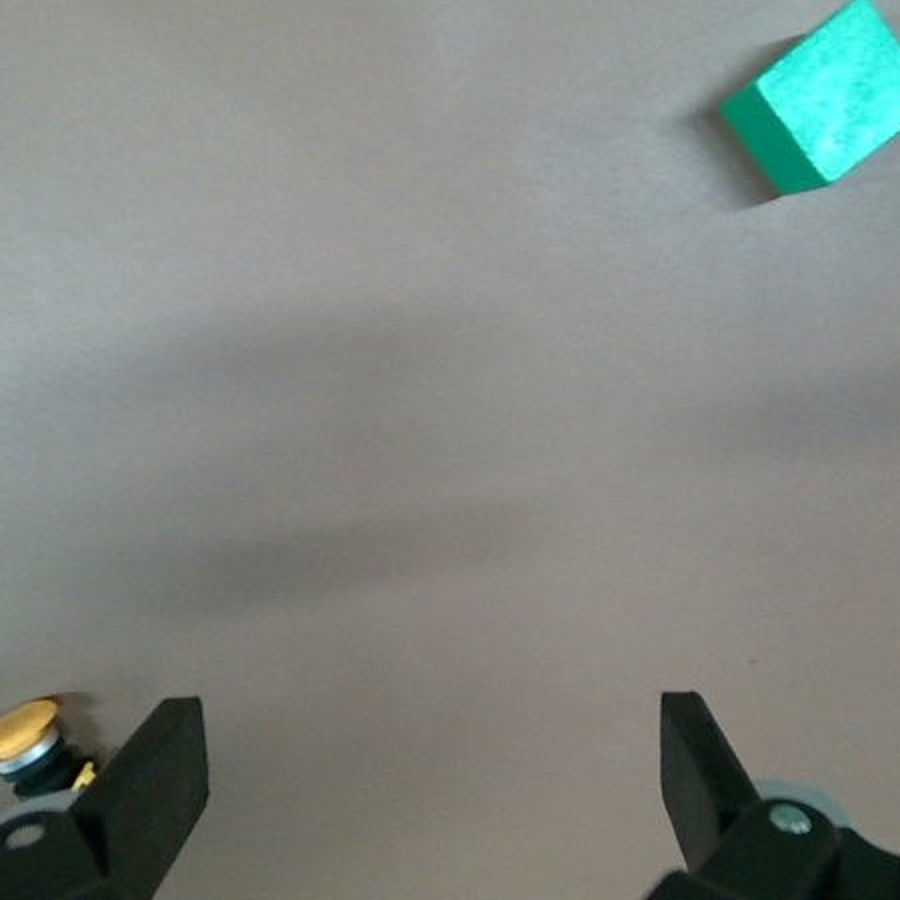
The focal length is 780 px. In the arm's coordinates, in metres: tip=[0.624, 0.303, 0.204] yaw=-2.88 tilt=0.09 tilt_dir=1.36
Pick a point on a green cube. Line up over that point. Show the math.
Green cube: at (847, 91)
Where the gripper would land: (475, 466)
Offset right in the picture ≈ 0.139 m
Offset up in the picture ≈ 0.152 m
Picture right, in the arm's axes = (cos(yaw), sin(yaw)) = (cos(-2.88), sin(-2.88)) = (-0.966, -0.259)
Picture up, in the arm's axes = (-sin(yaw), cos(yaw)) = (0.259, -0.966)
Move = offset right × picture right + offset up × picture up = 0.139 × (-0.966, -0.259) + 0.152 × (0.259, -0.966) = (-0.095, -0.183) m
New position = tip + move = (0.624, 0.303) + (-0.095, -0.183) = (0.529, 0.120) m
Length of the move = √((-0.095)² + (-0.183)²) = 0.206 m
Lined up before moving (within 0.02 m)? 0.206 ≥ 0.02, so no
